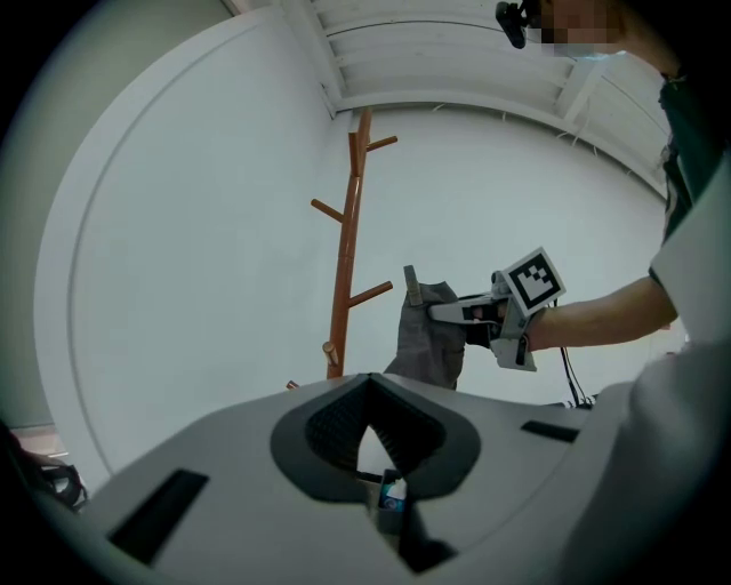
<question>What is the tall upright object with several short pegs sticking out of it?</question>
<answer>A coat rack</answer>
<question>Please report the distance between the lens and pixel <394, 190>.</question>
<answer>37.0 inches.</answer>
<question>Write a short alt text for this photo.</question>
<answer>A fisheye view from a gripper shows a person's arm with another gripper device holding a grey fabric item near a rack against a pale wall.</answer>
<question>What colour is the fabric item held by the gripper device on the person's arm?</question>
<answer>The fabric item is grey.</answer>
